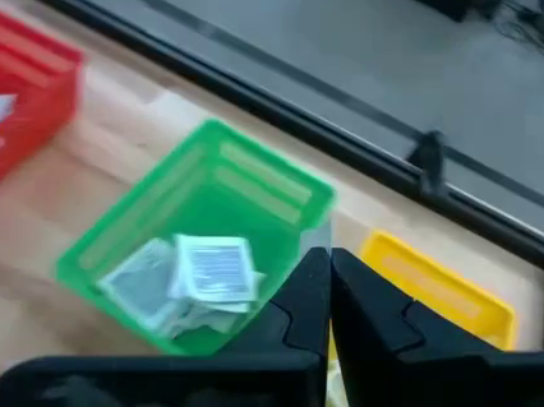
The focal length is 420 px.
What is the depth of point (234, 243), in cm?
29.9
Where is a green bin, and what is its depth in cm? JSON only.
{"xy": [225, 189], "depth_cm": 33.9}
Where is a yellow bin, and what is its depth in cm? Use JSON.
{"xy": [432, 283], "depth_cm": 29.3}
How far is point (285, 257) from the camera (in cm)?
32.0
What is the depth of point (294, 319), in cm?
6.9
